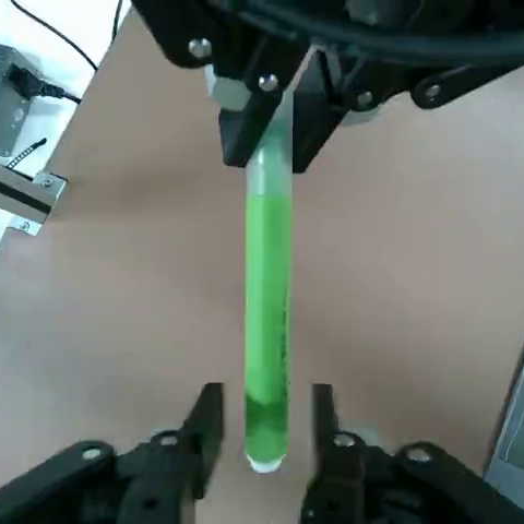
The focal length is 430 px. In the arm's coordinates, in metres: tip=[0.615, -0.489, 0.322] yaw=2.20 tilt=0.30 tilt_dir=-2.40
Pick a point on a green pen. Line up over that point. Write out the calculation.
Green pen: pixel (270, 169)
Spot straight below the gripper: (269, 405)
Offset right in the picture ~ 0.001 m
Offset up in the picture ~ 0.085 m
Picture right, in the arm's axes = (cos(yaw), sin(yaw)) = (cos(2.20), sin(2.20)) = (-0.589, 0.808)
Picture up, in the arm's axes = (-sin(yaw), cos(yaw)) = (-0.808, -0.589)
Move = offset right * picture right + offset up * picture up = 0.001 * (-0.589, 0.808) + 0.085 * (-0.808, -0.589) = (-0.069, -0.049) m
New position = tip + move = (0.615, -0.489) + (-0.069, -0.049) = (0.546, -0.538) m
Length of the move = sqrt((-0.069)**2 + (-0.049)**2) = 0.085 m
Lined up to begin with (within 0.02 m)? 0.085 >= 0.02, so no
